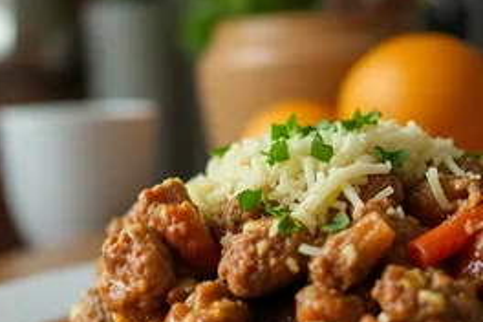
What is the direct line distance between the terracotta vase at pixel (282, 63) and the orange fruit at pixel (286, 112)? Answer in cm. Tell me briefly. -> Just about 12.7 cm.
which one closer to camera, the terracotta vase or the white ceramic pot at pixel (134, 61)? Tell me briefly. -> The terracotta vase, by the look of it.
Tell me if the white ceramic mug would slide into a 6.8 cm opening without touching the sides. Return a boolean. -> False
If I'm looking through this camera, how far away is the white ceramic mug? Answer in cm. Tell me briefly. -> 90.4 cm or so.
